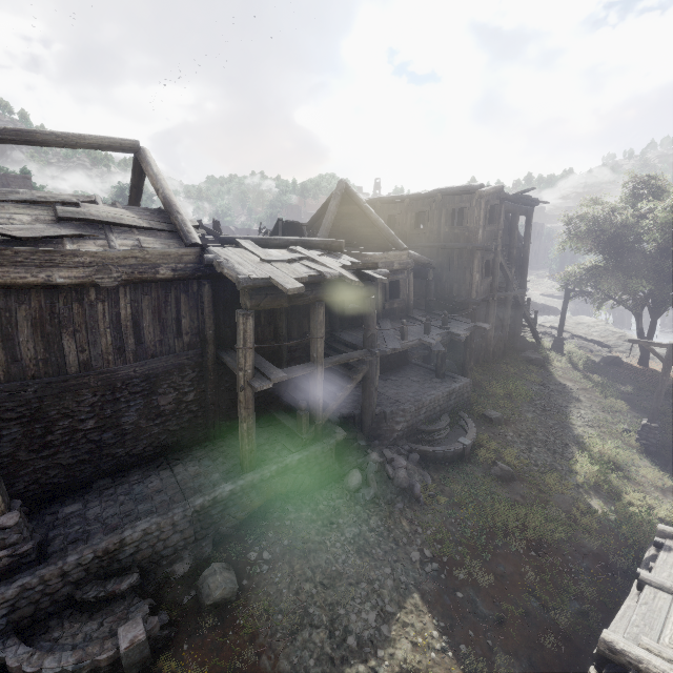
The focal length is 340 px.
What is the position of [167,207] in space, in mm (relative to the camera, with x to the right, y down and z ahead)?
(-4976, -3798, 9922)

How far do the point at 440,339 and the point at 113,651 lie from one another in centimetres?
1236

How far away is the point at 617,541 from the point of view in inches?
400

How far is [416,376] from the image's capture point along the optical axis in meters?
15.6

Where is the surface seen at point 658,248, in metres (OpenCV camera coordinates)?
(21.72, -5.92, 22.67)

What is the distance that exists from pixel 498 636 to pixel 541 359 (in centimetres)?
1776

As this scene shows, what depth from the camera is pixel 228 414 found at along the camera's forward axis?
10977mm

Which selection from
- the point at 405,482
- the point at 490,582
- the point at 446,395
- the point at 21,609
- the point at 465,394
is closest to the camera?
the point at 21,609

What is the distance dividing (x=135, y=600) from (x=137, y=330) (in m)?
5.96

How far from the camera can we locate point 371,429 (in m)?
12.5

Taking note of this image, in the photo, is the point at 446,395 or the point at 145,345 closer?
the point at 145,345

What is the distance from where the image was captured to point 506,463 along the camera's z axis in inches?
496

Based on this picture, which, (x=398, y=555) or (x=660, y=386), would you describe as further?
(x=660, y=386)

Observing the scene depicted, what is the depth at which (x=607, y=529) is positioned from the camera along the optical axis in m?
10.4

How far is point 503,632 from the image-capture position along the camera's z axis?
767cm

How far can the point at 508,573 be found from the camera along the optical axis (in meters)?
8.89

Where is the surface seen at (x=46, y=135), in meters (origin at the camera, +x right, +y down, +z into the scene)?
(-8.51, -5.91, 9.88)

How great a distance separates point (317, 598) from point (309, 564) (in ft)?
2.57

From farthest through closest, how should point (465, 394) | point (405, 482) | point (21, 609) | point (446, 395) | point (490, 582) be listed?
1. point (465, 394)
2. point (446, 395)
3. point (405, 482)
4. point (490, 582)
5. point (21, 609)

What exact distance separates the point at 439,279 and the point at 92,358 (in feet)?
54.9

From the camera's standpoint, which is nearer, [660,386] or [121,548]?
[121,548]

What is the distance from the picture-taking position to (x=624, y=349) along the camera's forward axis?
28906 millimetres

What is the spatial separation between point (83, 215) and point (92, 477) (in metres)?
6.72
